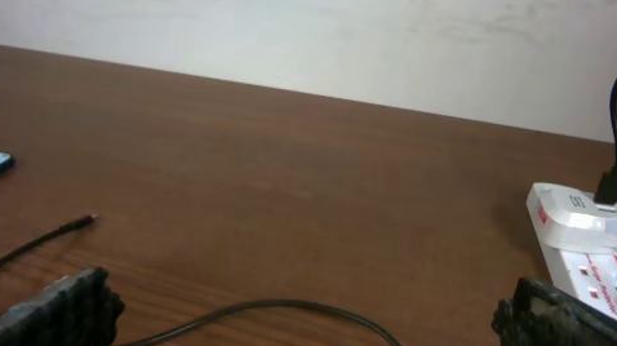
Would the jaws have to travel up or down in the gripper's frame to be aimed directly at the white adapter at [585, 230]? down
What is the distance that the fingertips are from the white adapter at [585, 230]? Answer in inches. 12.7
